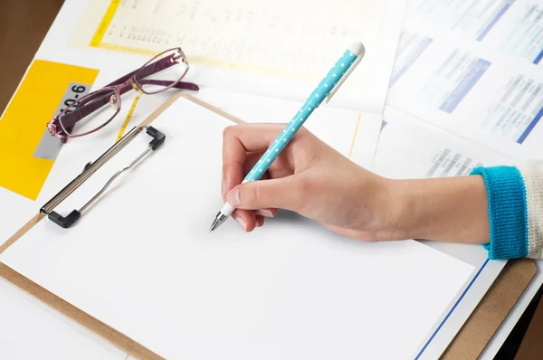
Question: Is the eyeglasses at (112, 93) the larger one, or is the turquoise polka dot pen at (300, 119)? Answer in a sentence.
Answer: The turquoise polka dot pen comes out bigger.

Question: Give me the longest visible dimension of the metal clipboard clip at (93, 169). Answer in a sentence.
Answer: It's 10.4 cm long.

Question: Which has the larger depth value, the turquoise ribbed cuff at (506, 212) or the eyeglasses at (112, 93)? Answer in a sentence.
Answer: The eyeglasses are further away.

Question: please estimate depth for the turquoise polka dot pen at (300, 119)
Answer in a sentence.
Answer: It's roughly 57.1 cm from the lens.

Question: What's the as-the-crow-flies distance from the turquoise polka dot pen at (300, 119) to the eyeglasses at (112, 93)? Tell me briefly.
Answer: Just about 20.3 cm.

